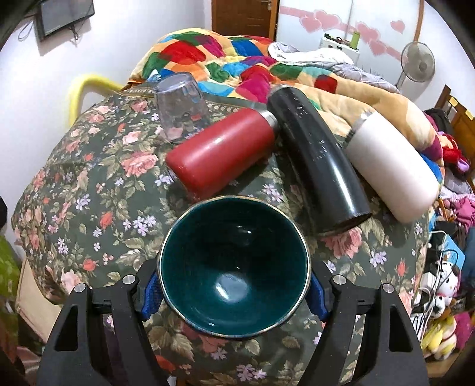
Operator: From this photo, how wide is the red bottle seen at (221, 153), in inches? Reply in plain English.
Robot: A grasp on the red bottle seen at (221, 153) requires a jaw opening of about 2.3 inches.
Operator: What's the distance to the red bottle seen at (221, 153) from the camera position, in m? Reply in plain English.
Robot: In camera coordinates, the red bottle seen at (221, 153) has a depth of 0.162 meters.
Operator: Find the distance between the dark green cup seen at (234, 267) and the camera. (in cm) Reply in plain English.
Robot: From the viewpoint of this photo, the dark green cup seen at (234, 267) is 12.1 centimeters away.
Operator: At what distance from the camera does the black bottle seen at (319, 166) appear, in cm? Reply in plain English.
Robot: Along the camera's viewing axis, the black bottle seen at (319, 166) is 15.0 centimeters out.
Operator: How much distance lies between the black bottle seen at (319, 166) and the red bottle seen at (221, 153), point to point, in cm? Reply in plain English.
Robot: The estimated distance from the red bottle seen at (221, 153) to the black bottle seen at (319, 166) is 8.9 centimeters.
